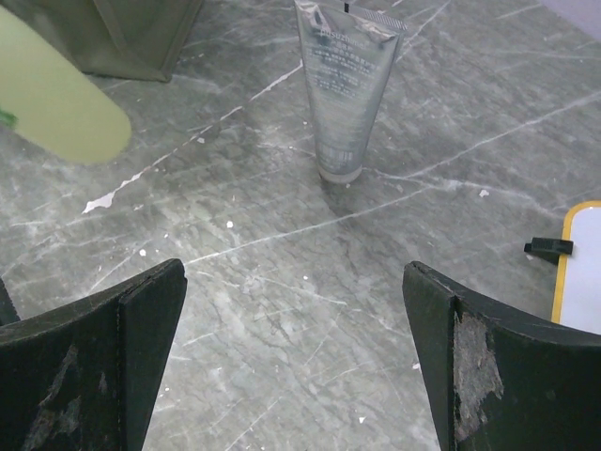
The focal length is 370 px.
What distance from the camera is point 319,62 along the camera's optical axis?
26.3 centimetres

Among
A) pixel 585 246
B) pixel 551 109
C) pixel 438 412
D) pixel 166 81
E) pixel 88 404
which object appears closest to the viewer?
pixel 88 404

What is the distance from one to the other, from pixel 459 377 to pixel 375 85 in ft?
0.68

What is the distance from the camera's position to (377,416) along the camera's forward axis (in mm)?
318

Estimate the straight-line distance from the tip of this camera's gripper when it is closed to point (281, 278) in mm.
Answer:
220

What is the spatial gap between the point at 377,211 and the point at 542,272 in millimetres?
168

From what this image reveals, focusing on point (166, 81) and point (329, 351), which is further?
point (166, 81)

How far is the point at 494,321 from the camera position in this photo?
84 millimetres

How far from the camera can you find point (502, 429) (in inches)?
3.11

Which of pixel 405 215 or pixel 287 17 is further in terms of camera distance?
pixel 287 17

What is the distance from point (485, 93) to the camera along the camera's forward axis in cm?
42.6

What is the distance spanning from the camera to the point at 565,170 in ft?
1.27

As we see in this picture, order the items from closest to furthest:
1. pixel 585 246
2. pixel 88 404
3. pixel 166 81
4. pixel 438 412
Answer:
pixel 88 404, pixel 438 412, pixel 585 246, pixel 166 81

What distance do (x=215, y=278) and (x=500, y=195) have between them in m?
0.30

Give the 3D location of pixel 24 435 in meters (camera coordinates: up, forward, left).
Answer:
(-0.039, 0.067, 0.051)

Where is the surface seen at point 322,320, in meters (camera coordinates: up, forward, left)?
(-0.092, 0.348, -0.014)

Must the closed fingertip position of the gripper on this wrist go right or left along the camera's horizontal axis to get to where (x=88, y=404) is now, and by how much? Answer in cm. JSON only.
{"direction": "left", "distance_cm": 4.6}

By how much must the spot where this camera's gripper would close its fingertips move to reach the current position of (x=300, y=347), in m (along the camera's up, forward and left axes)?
(-0.098, 0.192, 0.004)

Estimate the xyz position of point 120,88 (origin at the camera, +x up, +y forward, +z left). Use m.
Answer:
(0.169, 0.462, 0.236)

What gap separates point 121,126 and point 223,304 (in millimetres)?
183

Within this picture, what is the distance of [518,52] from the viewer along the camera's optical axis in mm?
444

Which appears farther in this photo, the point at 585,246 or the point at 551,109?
the point at 551,109

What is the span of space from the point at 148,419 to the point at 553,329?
11.6cm

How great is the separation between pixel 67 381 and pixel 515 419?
3.57 inches

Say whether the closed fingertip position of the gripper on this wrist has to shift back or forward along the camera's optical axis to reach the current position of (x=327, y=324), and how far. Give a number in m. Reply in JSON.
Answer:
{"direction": "forward", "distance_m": 0.198}

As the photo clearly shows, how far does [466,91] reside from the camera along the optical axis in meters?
0.43

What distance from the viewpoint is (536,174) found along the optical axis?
0.39 meters
